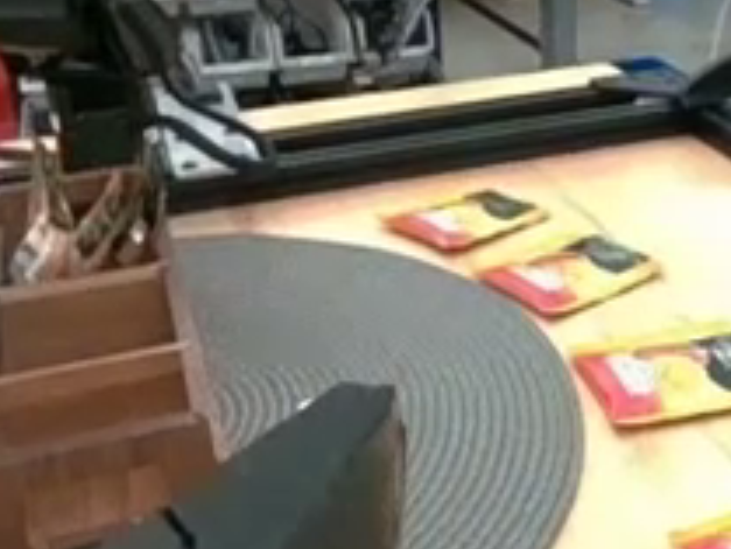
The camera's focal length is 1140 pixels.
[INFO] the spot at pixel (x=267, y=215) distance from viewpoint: 26.1 in
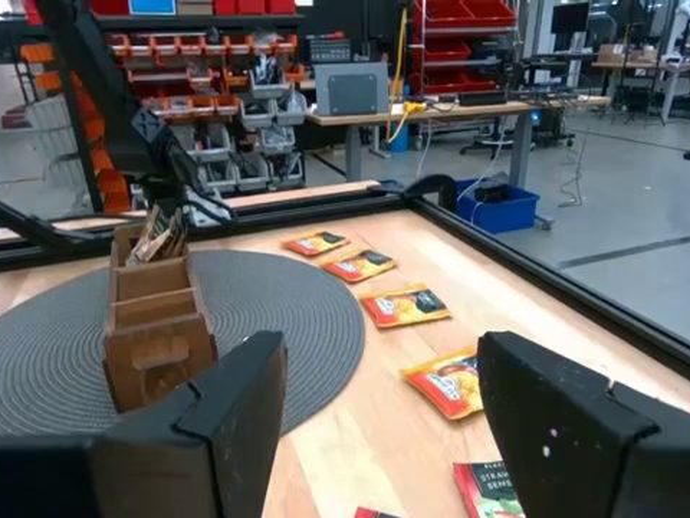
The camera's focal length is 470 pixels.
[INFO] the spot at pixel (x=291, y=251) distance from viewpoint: 23.8 in
